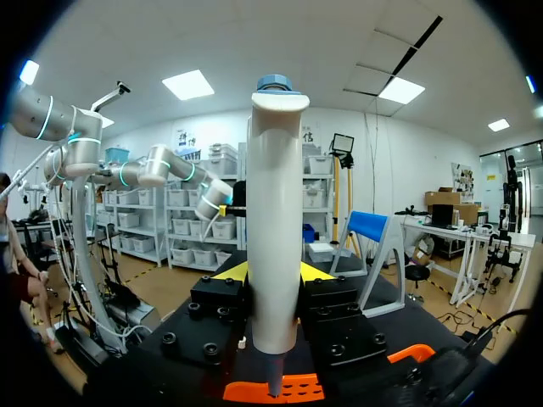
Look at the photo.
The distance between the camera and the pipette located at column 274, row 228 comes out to 8 cm.
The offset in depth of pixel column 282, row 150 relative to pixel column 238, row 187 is -47 cm.
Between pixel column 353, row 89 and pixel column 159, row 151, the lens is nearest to pixel column 159, row 151.
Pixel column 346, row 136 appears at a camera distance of 191 cm.
